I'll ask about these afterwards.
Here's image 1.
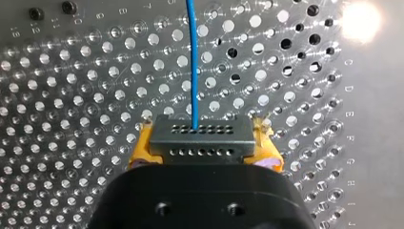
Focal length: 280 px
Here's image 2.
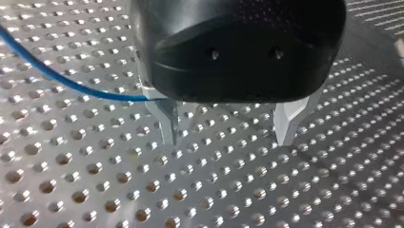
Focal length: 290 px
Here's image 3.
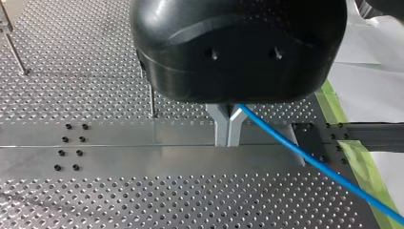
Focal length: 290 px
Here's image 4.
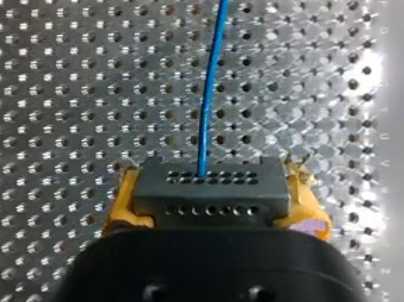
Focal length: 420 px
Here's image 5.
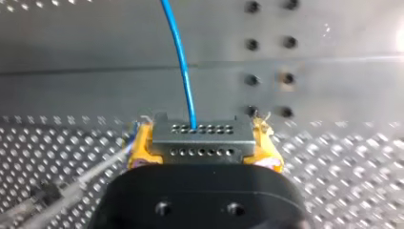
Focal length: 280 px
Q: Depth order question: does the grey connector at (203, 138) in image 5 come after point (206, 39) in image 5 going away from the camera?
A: No.
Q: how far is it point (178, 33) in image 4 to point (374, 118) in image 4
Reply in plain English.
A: I get 16.2 centimetres.
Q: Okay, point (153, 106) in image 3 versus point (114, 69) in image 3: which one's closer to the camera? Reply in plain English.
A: It looks like point (153, 106) in image 3 is nearer.
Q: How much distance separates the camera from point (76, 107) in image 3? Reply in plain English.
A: Close to 59.2 centimetres.
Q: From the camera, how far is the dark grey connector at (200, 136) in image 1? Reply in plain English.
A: The camera is 12.0 centimetres from the dark grey connector at (200, 136) in image 1.
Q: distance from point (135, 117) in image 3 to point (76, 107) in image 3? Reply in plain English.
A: The distance is about 12.2 centimetres.
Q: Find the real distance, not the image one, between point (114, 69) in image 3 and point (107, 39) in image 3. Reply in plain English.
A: Straight line: 11.7 centimetres.
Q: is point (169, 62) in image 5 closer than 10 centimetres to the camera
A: No.
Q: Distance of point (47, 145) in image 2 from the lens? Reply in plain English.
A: I'd estimate 19.1 centimetres.
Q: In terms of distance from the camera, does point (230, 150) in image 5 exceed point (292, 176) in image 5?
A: No.
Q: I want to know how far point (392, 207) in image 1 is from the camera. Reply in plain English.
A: Approximately 24.0 centimetres.
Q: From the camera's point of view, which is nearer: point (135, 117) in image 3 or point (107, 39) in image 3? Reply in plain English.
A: Point (135, 117) in image 3.
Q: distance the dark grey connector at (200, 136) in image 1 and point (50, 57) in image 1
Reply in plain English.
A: They're about 19.2 centimetres apart.
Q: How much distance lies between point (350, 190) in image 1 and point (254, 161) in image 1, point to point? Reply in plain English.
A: About 16.7 centimetres, straight-line.
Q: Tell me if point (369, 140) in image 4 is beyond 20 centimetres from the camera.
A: Yes.
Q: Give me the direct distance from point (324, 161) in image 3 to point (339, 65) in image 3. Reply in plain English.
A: Just about 33.3 centimetres.
